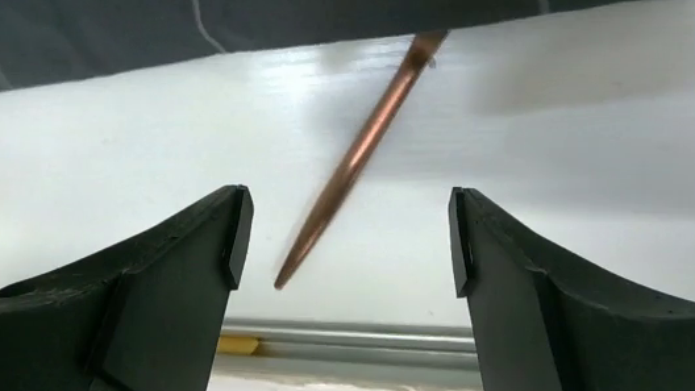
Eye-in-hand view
* **side shift to align with the slim copper utensil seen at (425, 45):** Right by 23 mm
* **remaining gripper advance to the slim copper utensil:** 38 mm
